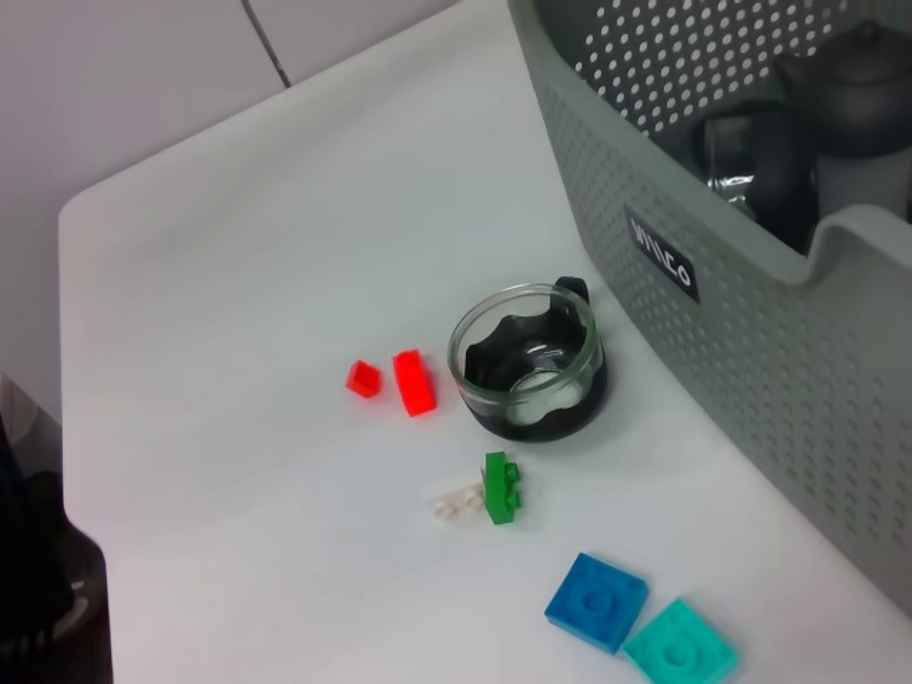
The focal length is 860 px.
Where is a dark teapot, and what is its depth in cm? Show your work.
Position in the image: (855, 86)
Endpoints: (835, 35), (885, 155)
Size in pixels = √((885 − 835)² + (155 − 35)²) = 130 px
Physical size ≈ 7.2 cm
Distance = focal length × physical size / size in pixels = 860 × 7.2 / 130 = 47.6 cm
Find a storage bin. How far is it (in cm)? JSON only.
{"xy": [741, 285], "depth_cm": 28.8}
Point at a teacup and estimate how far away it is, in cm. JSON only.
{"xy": [530, 364], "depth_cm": 45.8}
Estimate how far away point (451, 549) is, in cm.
40.8
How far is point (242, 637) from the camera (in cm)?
41.4
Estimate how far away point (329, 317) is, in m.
0.556
